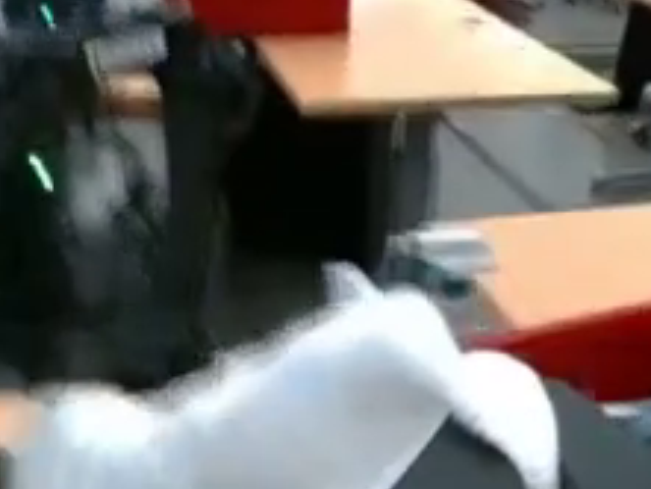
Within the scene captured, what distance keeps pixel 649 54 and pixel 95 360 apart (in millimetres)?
3897

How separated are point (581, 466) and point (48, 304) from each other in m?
0.65

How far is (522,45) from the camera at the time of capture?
253.9 cm

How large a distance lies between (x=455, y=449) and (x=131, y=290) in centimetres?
65.8

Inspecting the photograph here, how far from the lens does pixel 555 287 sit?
1.27 meters

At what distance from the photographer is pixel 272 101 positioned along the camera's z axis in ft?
7.92

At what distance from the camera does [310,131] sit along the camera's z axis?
253.0 cm

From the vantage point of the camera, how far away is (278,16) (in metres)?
2.46

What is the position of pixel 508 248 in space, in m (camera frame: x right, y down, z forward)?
(0.270, 0.007, 1.375)

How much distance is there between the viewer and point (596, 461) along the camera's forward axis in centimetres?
8.0

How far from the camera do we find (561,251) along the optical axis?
1362mm

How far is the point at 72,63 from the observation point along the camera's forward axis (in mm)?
668

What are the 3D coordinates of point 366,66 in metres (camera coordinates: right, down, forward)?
(0.107, -0.428, 2.311)

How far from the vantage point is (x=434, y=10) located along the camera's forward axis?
2.92 m

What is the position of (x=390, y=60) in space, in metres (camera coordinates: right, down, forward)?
(0.168, -0.455, 2.373)
